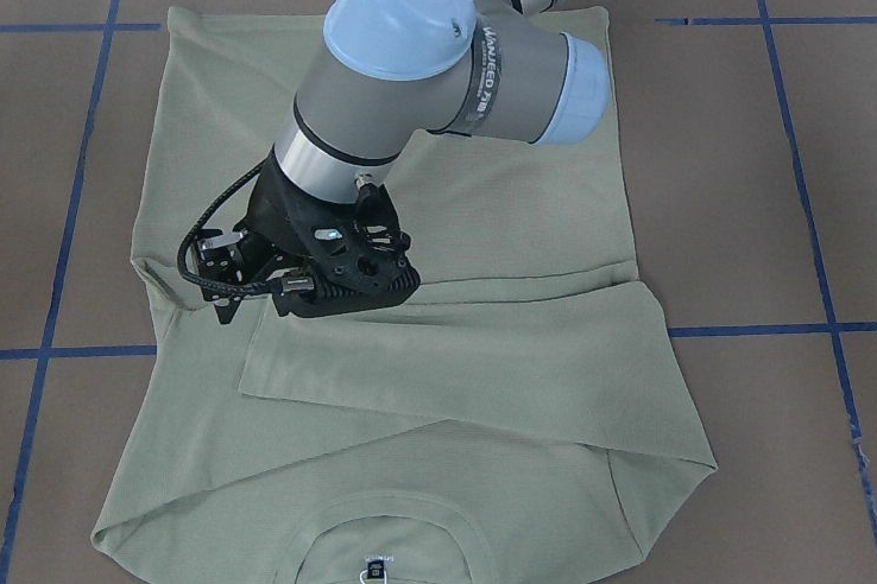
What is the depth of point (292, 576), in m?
0.728
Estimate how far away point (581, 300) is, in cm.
83.7
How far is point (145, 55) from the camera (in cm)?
96.3
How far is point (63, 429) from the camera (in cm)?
78.0
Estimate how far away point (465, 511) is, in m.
0.760
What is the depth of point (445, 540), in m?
0.751
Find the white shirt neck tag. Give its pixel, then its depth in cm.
(373, 577), 73.7 cm
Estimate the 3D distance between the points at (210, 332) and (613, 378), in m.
0.401
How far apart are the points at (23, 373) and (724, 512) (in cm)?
69.2
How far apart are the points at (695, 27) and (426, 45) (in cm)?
65.3
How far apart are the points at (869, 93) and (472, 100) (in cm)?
67.6
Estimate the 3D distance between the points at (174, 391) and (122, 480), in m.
0.089
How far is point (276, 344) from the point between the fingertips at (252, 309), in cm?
15.2
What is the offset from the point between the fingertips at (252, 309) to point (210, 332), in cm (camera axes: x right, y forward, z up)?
-8.5, 14.4, -3.7
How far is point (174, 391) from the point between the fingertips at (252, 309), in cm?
18.6
